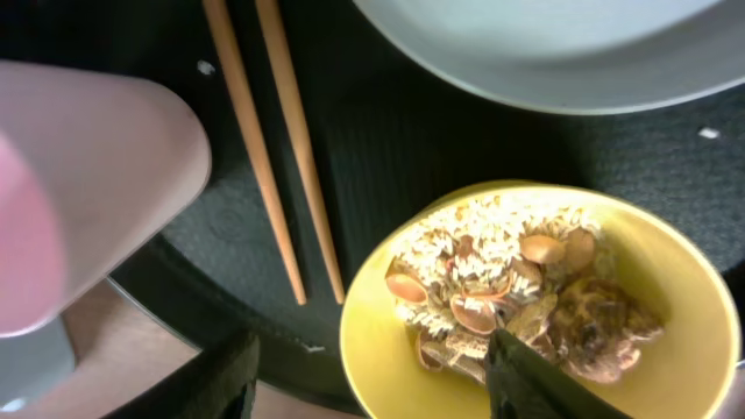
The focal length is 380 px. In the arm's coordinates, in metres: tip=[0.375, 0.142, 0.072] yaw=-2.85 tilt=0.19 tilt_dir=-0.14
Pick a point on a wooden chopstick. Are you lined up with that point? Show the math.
Wooden chopstick: pixel (224, 42)
Where the gripper would land: (394, 248)
Error right in the image ≈ -0.070 m
Error up in the image ≈ 0.076 m
Image right, in the arm's axes = (cos(yaw), sin(yaw)) = (cos(-2.85), sin(-2.85)) = (-0.958, -0.287)
Image up, in the arm's axes = (-sin(yaw), cos(yaw)) = (0.287, -0.958)
Move = error right × image right + error up × image up = -0.070 × (-0.958, -0.287) + 0.076 × (0.287, -0.958) = (0.089, -0.053) m
New position = tip + move = (0.375, 0.142) + (0.089, -0.053) = (0.464, 0.089) m
Distance to move = √(0.089² + (-0.053)²) = 0.104 m
Lined up (within 0.02 m)? 0.104 ≥ 0.02, so no
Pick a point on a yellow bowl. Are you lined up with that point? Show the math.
Yellow bowl: pixel (676, 384)
Where the gripper would land: (394, 248)
Error right in the image ≈ 0.092 m
Error up in the image ≈ -0.025 m
Image right, in the arm's axes = (cos(yaw), sin(yaw)) = (cos(-2.85), sin(-2.85)) = (-0.958, -0.287)
Image up, in the arm's axes = (-sin(yaw), cos(yaw)) = (0.287, -0.958)
Move = error right × image right + error up × image up = 0.092 × (-0.958, -0.287) + (-0.025) × (0.287, -0.958) = (-0.095, -0.002) m
New position = tip + move = (0.375, 0.142) + (-0.095, -0.002) = (0.280, 0.140) m
Distance to move = √((-0.095)² + (-0.002)²) = 0.095 m
Lined up (within 0.02 m)? 0.095 ≥ 0.02, so no
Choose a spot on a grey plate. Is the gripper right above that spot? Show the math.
Grey plate: pixel (583, 57)
Where the gripper would land: (394, 248)
Error right in the image ≈ 0.061 m
Error up in the image ≈ 0.070 m
Image right, in the arm's axes = (cos(yaw), sin(yaw)) = (cos(-2.85), sin(-2.85)) = (-0.958, -0.287)
Image up, in the arm's axes = (-sin(yaw), cos(yaw)) = (0.287, -0.958)
Move = error right × image right + error up × image up = 0.061 × (-0.958, -0.287) + 0.070 × (0.287, -0.958) = (-0.038, -0.085) m
New position = tip + move = (0.375, 0.142) + (-0.038, -0.085) = (0.337, 0.057) m
Distance to move = √((-0.038)² + (-0.085)²) = 0.093 m
Lined up (within 0.02 m)? 0.093 ≥ 0.02, so no
